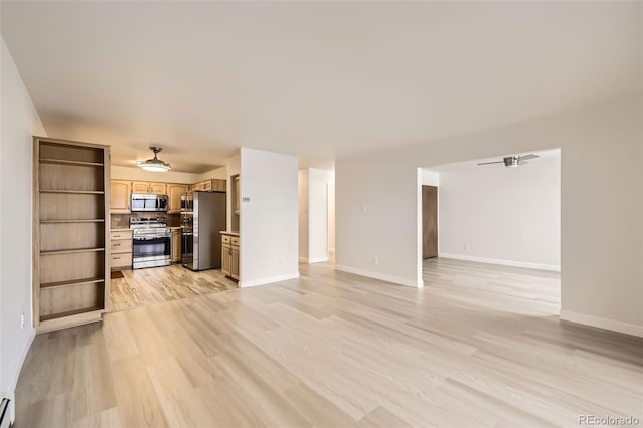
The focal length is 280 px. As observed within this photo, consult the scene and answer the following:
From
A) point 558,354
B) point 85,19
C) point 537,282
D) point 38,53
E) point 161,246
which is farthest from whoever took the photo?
point 161,246

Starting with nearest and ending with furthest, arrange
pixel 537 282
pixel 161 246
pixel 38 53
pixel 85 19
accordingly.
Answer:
pixel 85 19 → pixel 38 53 → pixel 537 282 → pixel 161 246

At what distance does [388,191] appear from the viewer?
5270 mm

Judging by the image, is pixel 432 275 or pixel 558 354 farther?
pixel 432 275

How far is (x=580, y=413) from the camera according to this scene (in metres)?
1.78

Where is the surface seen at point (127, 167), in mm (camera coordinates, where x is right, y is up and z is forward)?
(-4798, 1153, 6922)

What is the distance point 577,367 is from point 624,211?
1.79 m

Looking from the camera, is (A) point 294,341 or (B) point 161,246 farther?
(B) point 161,246

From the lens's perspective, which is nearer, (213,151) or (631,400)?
(631,400)

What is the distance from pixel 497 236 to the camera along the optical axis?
706 centimetres

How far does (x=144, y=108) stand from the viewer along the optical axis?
3094 mm

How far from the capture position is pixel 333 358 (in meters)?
2.48

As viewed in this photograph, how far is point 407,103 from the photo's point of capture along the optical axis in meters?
3.01

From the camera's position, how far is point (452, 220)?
8.00 metres

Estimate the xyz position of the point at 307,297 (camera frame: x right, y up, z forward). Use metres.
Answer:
(-0.21, -1.27, 4.26)

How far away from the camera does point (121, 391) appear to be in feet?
6.61

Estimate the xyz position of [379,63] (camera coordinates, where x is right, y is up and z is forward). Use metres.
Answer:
(0.45, 1.17, 2.19)

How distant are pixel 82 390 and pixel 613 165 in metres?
5.25

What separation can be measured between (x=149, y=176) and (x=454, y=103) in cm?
724

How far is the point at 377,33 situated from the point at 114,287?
18.2 feet

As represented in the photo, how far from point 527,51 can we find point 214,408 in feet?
10.8

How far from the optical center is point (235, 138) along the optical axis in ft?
14.2

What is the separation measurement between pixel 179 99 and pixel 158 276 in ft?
13.7
